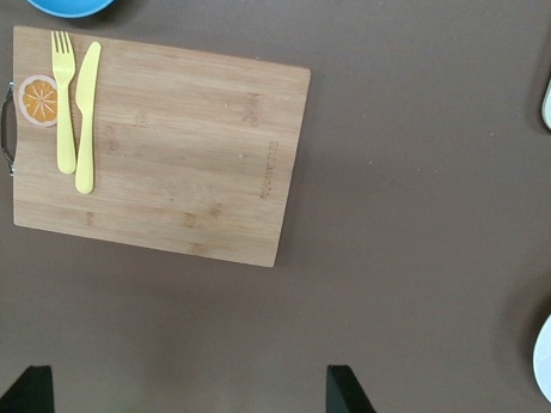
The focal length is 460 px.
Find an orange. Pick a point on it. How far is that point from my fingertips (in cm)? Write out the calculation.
Where the fingertips would meet: at (190, 375), depth ≈ 16.4 cm
Orange: at (37, 98), depth ≈ 52.3 cm
Forward = object depth - fingertip depth = 52.3 - 16.4 = 35.9 cm
Right of the fingertips ≈ -19.6 cm
Down from the fingertips ≈ -17.7 cm
Distance = √(forward² + right² + down²) = √(35.9² + (-19.6)² + (-17.7)²) = 44.6 cm
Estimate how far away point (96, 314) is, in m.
0.622
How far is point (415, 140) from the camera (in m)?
0.520
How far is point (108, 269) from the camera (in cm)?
60.0
